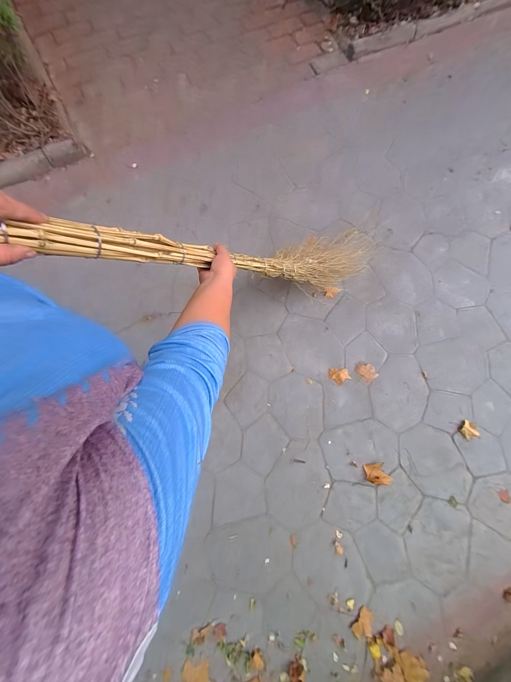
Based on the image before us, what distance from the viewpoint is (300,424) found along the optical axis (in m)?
1.245

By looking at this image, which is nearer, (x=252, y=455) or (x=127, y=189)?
(x=252, y=455)

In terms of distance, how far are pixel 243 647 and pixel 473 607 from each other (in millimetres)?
1074

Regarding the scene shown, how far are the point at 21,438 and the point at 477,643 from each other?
6.596ft

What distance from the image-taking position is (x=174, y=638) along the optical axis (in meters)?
1.056

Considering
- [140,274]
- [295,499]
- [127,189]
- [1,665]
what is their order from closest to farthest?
[1,665]
[295,499]
[140,274]
[127,189]

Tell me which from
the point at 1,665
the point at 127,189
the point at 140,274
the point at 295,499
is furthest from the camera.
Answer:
the point at 127,189

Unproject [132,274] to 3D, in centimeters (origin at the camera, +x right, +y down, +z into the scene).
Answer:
(-65.8, -35.4, 134.9)

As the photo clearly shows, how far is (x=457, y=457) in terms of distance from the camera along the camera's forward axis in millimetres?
1244

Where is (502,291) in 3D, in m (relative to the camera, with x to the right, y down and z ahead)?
(1.439, -0.287, 1.467)

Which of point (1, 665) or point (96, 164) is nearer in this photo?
point (1, 665)

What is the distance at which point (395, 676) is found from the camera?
106.7 cm

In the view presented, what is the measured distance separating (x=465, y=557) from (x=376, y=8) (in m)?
3.213

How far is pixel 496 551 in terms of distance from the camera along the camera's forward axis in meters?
1.207

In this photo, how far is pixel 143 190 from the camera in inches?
58.80

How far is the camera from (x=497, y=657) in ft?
3.676

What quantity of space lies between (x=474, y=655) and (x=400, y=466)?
33.12 inches

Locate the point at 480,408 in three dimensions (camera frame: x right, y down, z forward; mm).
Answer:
(1164, 348, 1306)

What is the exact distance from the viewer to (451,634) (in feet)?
3.779

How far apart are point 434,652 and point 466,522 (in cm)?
56.9

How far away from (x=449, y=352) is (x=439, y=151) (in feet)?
4.209

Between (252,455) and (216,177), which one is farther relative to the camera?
(216,177)

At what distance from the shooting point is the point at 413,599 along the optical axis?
3.873ft
